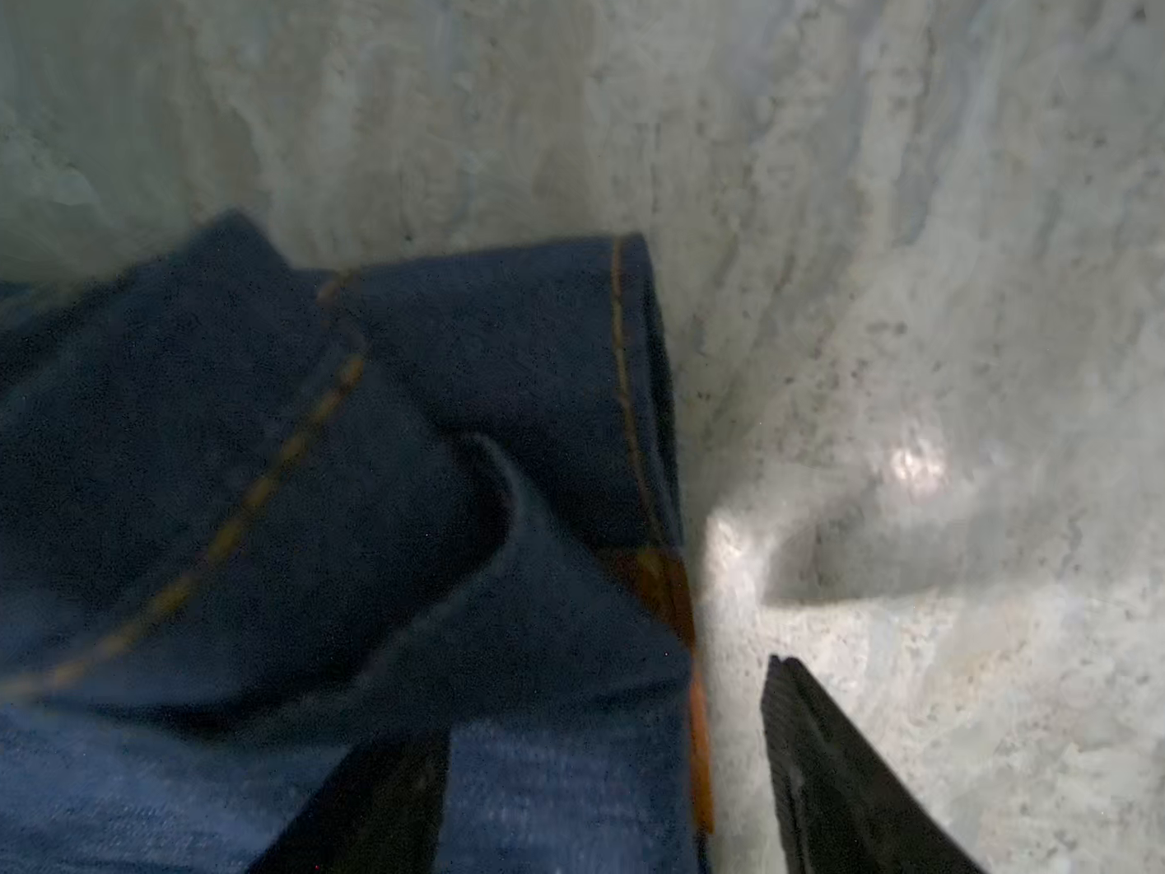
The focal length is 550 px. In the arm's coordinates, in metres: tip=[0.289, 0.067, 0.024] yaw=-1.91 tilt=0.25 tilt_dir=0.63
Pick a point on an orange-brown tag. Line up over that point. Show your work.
Orange-brown tag: pixel (665, 578)
Where the gripper would land: (617, 606)
Offset right in the image: about 0.010 m
Offset up in the image: about 0.017 m
Image right, in the arm's axes = (cos(yaw), sin(yaw)) = (cos(-1.91), sin(-1.91)) = (-0.333, -0.943)
Image up, in the arm's axes = (-sin(yaw), cos(yaw)) = (0.943, -0.333)
Move = offset right * image right + offset up * image up = 0.010 * (-0.333, -0.943) + 0.017 * (0.943, -0.333) = (0.013, -0.015) m
Goal = tip + move = (0.289, 0.067) + (0.013, -0.015) = (0.302, 0.052) m
Distance to move = sqrt(0.013^2 + (-0.015)^2) = 0.01985 m
Lined up before the move (within 0.02 m)? 0.01985 < 0.02, so yes
